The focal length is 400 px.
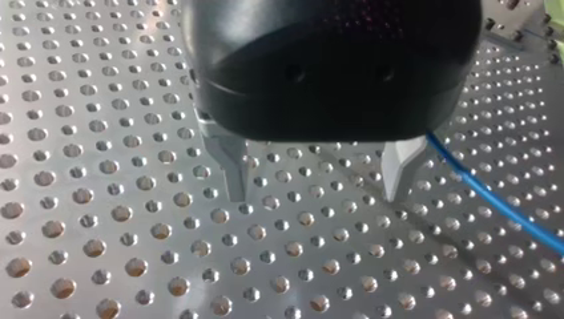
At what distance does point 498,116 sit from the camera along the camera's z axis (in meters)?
0.316

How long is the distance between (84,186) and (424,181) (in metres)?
0.192

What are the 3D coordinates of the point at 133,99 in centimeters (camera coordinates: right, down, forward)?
(-8.8, -4.2, 23.5)

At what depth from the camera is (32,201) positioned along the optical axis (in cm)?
18.3

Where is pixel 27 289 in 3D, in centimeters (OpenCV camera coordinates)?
(-10.3, 4.6, 16.1)

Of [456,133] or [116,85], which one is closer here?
[116,85]

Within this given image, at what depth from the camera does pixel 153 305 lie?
6.64 inches

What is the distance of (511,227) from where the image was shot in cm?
24.6

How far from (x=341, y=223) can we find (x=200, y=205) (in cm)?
7.5

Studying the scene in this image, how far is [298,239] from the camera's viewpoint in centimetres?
20.5

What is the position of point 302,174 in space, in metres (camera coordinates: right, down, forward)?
(0.009, 0.002, 0.231)

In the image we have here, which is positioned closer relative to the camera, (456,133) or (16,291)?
(16,291)

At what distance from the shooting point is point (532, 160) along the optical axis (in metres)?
0.293

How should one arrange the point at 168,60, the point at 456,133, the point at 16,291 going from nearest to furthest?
1. the point at 16,291
2. the point at 168,60
3. the point at 456,133

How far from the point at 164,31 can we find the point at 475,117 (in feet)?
0.773

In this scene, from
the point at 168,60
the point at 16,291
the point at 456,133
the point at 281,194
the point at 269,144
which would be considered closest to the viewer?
the point at 16,291

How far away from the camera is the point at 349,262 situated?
204mm

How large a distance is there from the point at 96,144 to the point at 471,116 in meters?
0.259

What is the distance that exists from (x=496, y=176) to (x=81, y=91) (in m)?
0.265

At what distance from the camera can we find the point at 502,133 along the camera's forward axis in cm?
30.3

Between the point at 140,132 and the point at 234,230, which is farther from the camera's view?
the point at 140,132

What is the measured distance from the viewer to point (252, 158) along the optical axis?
23.0 centimetres

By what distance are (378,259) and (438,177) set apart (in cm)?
8.1
